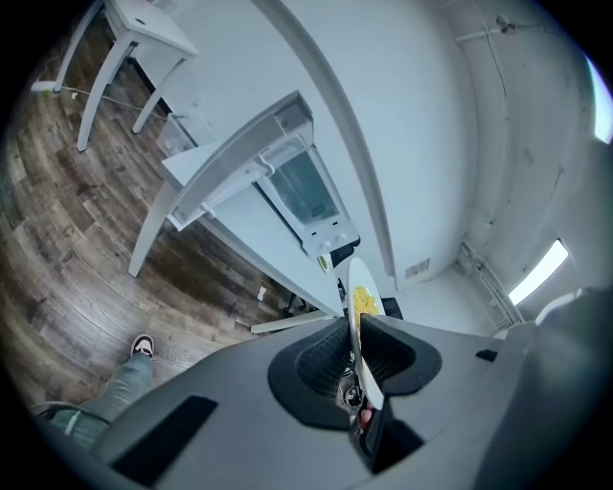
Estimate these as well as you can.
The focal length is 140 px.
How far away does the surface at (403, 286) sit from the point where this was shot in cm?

Approximately 316.8 cm

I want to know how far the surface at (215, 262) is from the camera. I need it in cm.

Approximately 106.3 cm

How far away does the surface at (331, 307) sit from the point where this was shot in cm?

Approximately 74.4 cm

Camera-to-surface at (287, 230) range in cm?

Approximately 63.7 cm

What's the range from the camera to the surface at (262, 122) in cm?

Approximately 12.3 cm

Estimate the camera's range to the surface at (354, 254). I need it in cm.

Approximately 230.8 cm

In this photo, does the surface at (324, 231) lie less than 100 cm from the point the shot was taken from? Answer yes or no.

Yes

